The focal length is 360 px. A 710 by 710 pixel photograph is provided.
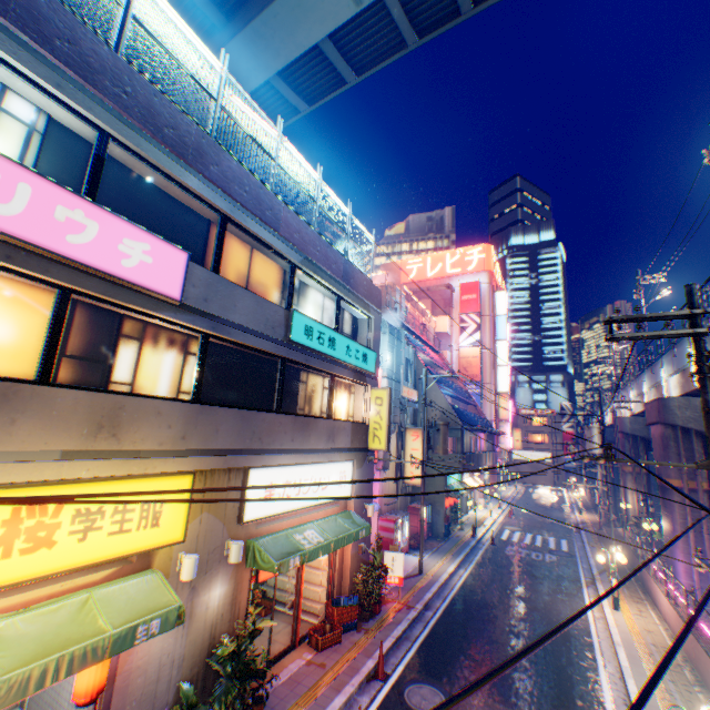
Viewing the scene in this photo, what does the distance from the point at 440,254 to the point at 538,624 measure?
1806 inches

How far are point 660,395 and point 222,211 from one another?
2576 centimetres

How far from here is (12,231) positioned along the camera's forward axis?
16.4 ft

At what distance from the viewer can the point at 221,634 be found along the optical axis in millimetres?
8211

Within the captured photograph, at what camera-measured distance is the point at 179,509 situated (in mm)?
7277

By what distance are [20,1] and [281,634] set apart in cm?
1554

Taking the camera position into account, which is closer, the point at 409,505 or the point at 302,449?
the point at 302,449

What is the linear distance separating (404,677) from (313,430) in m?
7.25

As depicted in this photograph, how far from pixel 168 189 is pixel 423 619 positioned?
15.9m

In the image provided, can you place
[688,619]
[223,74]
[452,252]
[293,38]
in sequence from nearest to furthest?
1. [688,619]
2. [223,74]
3. [293,38]
4. [452,252]

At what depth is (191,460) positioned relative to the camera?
7438mm

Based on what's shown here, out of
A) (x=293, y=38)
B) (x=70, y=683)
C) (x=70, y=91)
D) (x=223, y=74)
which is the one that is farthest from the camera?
(x=293, y=38)

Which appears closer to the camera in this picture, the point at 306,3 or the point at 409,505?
the point at 306,3

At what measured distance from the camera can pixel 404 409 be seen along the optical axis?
22.1 meters

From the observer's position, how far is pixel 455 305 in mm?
49000

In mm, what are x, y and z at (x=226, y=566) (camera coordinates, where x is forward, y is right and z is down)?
(8438, -3045, 5023)

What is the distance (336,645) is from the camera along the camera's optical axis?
427 inches

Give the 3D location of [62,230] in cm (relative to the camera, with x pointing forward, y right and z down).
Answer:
(551, -454, -194)

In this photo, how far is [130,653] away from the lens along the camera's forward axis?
6.48 meters

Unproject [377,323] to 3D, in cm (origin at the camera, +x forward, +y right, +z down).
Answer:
(1593, 102, -142)

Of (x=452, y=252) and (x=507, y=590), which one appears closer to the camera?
(x=507, y=590)

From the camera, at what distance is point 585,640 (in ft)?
40.7

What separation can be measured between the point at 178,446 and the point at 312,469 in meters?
5.01
